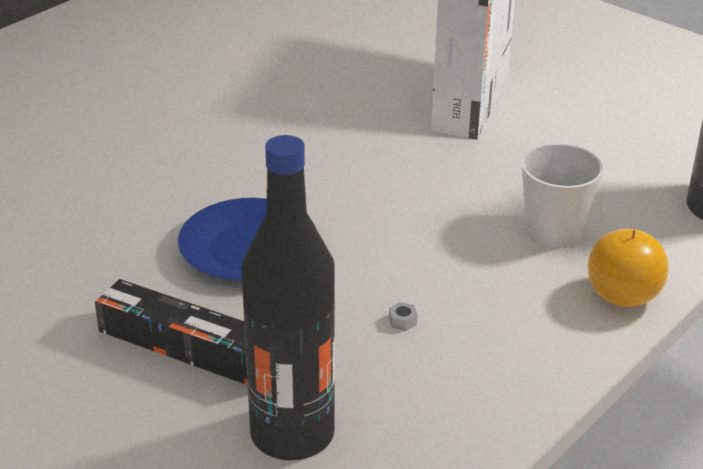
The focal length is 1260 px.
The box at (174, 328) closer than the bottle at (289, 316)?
nope
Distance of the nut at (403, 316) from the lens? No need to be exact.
about 126 cm
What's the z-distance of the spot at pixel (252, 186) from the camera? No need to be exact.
about 145 cm
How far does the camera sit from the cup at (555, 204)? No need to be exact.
about 131 cm
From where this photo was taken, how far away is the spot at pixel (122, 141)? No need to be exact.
about 152 cm
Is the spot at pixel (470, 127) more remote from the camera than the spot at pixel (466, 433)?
yep
